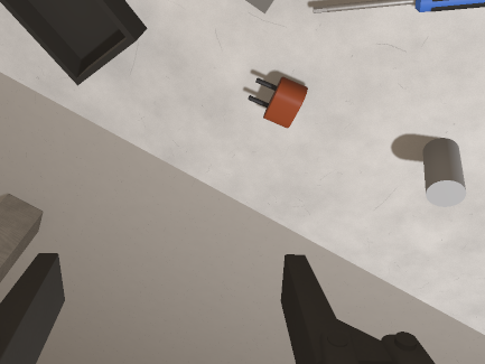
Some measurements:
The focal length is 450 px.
Prompt: depth from camera for the plug @ (x=282, y=101)
(A) 17.4 cm (B) 38.3 cm
Response: (B) 38.3 cm

Prompt: depth from camera for the cylinder @ (x=444, y=173)
(A) 79.9 cm (B) 17.1 cm (C) 36.9 cm (D) 7.9 cm
Response: (C) 36.9 cm

Prompt: depth from camera for the spot at pixel (x=263, y=270)
(A) 214.3 cm (B) 71.4 cm (C) 123.7 cm (D) 41.2 cm
Response: (A) 214.3 cm

Prompt: depth from camera for the spot at pixel (x=358, y=13)
(A) 17.6 cm (B) 35.0 cm
Response: (B) 35.0 cm

Prompt: depth from camera for the spot at pixel (x=247, y=351)
(A) 269.4 cm (B) 932.0 cm (C) 501.0 cm
Response: (A) 269.4 cm

